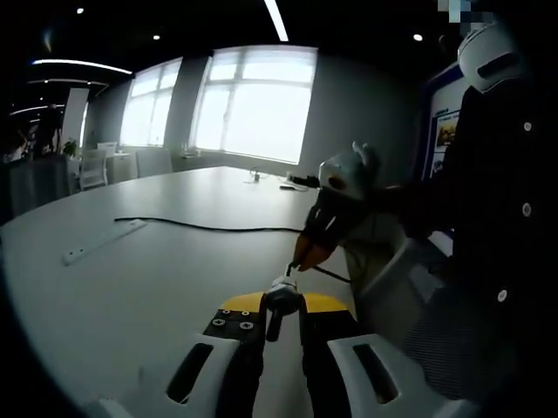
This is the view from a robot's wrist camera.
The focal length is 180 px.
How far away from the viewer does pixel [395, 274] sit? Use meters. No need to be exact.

0.3m

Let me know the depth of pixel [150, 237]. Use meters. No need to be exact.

0.4m

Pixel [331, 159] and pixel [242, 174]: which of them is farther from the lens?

Pixel [242, 174]

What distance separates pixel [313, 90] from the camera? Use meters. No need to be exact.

2.0m

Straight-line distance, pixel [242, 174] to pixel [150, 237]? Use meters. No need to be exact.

1.3m

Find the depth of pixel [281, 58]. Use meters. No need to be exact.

2.0m

